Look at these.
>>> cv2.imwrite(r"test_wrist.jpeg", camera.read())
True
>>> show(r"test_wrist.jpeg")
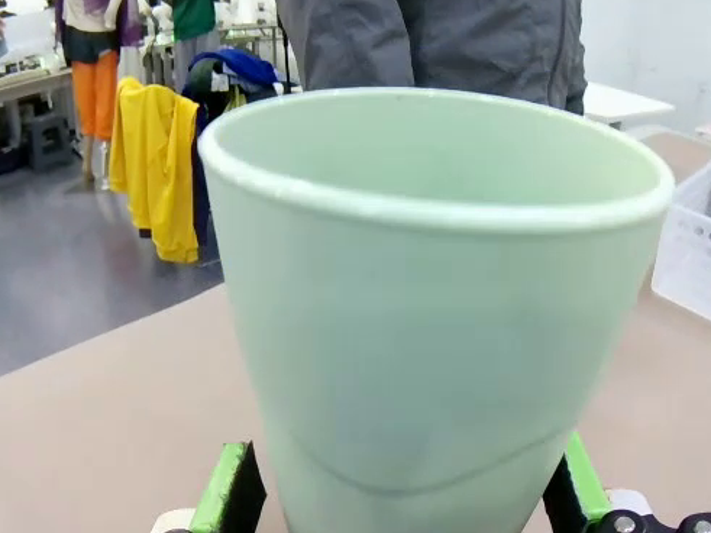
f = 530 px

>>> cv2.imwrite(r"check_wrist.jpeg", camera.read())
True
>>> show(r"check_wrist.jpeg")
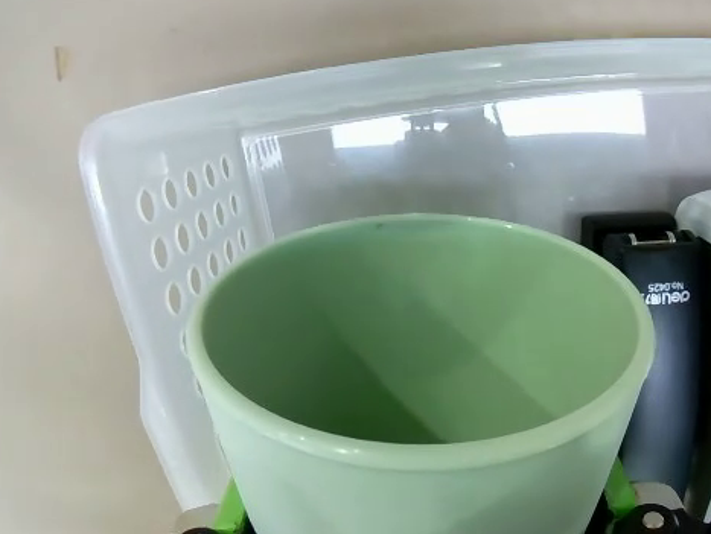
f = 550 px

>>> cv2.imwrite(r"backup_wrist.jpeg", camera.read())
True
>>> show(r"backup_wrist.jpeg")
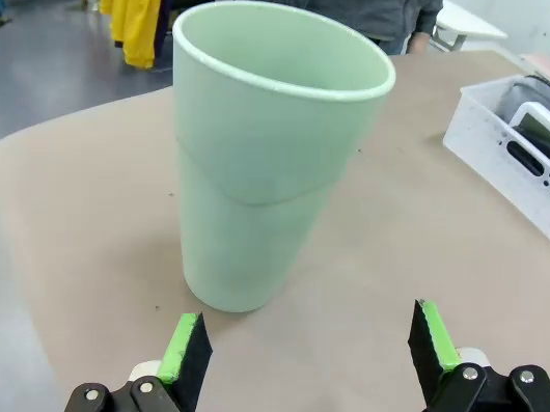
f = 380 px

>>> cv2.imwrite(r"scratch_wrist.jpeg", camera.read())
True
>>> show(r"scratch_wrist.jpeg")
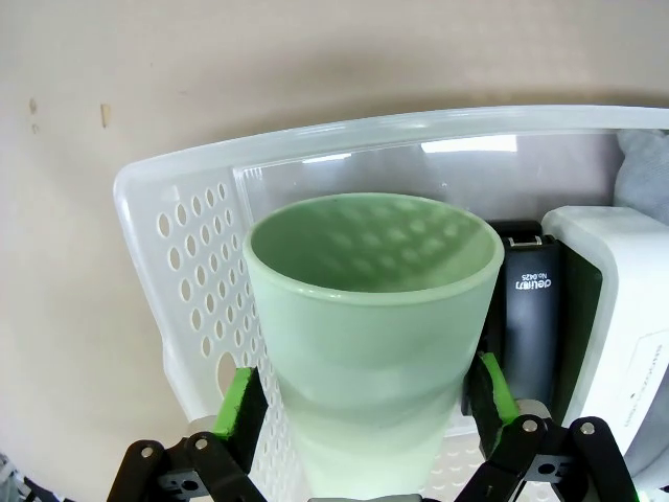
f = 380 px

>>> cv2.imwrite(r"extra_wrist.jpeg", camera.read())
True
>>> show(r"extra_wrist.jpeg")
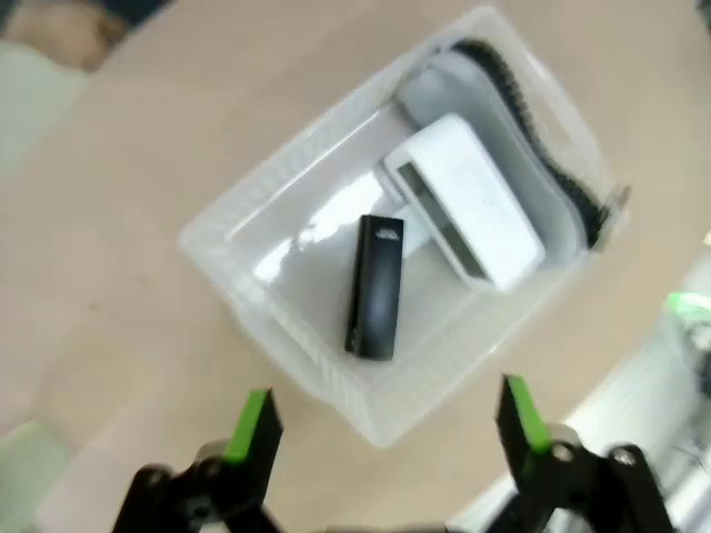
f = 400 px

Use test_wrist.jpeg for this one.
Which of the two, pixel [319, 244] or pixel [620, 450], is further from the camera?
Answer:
pixel [620, 450]
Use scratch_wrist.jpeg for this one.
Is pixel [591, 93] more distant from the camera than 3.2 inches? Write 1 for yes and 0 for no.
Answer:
1
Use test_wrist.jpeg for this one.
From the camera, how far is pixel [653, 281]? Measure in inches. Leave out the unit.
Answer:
14.0
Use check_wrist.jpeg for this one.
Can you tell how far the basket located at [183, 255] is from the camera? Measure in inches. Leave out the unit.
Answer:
5.4
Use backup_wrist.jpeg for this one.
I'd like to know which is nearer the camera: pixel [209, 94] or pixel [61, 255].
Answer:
pixel [209, 94]
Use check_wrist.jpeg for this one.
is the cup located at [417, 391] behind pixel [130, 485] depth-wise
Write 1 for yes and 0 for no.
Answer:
0
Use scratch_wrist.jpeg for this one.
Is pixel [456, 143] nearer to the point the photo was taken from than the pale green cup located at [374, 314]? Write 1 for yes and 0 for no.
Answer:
0
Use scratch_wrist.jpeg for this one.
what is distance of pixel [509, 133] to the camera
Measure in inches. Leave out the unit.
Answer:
6.1
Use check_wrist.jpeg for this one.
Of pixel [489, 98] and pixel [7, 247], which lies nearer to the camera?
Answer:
pixel [489, 98]
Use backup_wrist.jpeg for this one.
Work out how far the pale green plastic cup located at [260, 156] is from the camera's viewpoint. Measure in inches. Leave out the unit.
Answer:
5.0
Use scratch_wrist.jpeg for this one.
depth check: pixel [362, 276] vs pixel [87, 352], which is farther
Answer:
pixel [87, 352]
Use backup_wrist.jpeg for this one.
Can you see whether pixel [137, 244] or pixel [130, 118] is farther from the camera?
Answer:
pixel [130, 118]
